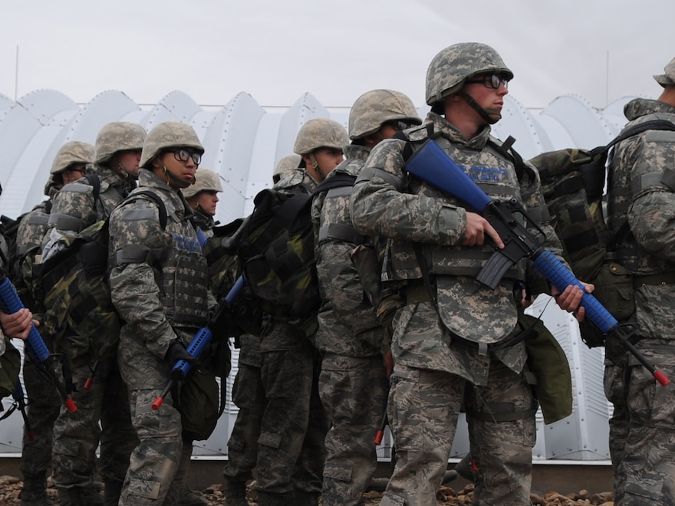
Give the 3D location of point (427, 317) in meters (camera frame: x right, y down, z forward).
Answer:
(0.39, 0.28, 4.14)

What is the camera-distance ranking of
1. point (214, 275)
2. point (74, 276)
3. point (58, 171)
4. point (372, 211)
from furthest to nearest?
point (58, 171) → point (214, 275) → point (74, 276) → point (372, 211)

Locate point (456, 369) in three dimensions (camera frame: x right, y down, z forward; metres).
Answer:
(0.49, 0.49, 4.01)

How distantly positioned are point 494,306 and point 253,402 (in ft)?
10.5

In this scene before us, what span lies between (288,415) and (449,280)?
2448 millimetres

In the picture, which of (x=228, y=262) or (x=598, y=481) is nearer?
(x=228, y=262)

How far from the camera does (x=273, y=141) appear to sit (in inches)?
440

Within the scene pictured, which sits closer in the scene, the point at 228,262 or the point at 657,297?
the point at 657,297

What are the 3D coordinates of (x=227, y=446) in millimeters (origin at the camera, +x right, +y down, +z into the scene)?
(-955, 1680, 8256)

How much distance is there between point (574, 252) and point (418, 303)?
3.38 feet

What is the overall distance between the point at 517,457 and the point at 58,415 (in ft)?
12.8

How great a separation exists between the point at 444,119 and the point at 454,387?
3.98ft

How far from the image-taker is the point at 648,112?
16.7 feet

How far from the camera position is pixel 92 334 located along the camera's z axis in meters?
5.29

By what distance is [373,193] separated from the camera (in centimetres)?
420

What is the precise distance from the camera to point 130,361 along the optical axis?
5.11 meters

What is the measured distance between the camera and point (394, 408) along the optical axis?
4.15 m

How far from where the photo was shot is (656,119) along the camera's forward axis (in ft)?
15.7

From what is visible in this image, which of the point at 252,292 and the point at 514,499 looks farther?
the point at 252,292

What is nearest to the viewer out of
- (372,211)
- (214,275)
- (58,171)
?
(372,211)

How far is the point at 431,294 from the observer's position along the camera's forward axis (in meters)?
4.15

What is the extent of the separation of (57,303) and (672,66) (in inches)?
140

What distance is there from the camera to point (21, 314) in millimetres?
4267
